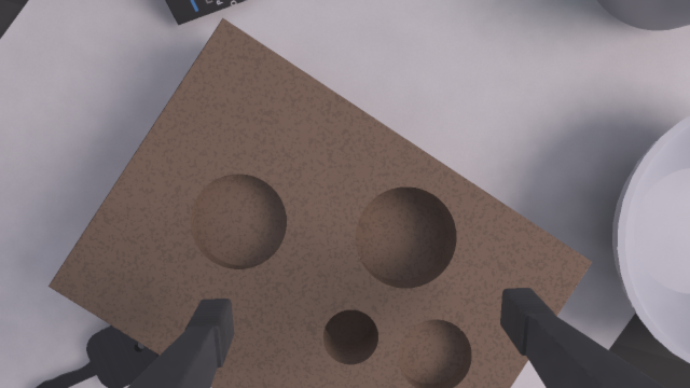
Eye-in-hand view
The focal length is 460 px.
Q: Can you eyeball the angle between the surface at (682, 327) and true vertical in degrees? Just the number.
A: 39
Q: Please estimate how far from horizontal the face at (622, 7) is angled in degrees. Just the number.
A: 83
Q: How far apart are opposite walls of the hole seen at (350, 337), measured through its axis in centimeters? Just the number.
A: 2.0
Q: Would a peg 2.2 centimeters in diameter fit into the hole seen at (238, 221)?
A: Yep.
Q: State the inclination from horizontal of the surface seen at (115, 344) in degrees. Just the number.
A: 0
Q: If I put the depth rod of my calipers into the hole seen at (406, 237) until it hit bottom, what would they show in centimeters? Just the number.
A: 1.4
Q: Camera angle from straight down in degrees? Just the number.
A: 3
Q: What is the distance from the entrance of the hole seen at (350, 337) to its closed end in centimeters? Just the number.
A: 2.3
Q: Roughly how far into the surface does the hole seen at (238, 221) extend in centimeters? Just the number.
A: 0.8
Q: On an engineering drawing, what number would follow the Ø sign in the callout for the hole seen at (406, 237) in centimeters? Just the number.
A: 3.7
